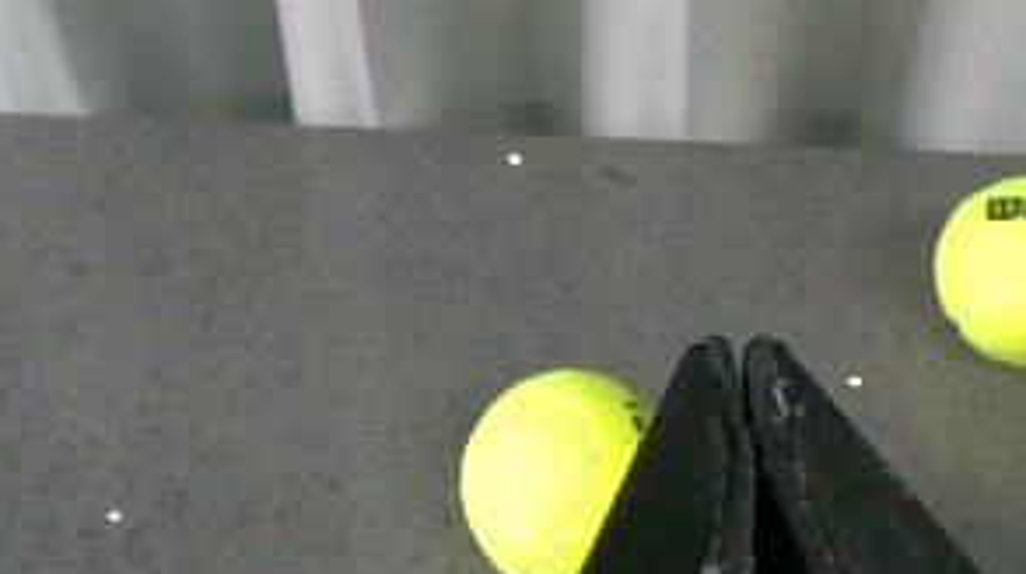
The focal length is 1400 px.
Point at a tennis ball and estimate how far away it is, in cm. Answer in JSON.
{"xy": [555, 446], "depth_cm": 40.7}
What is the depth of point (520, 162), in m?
0.62
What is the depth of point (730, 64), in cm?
60.5
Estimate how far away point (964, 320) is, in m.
0.50
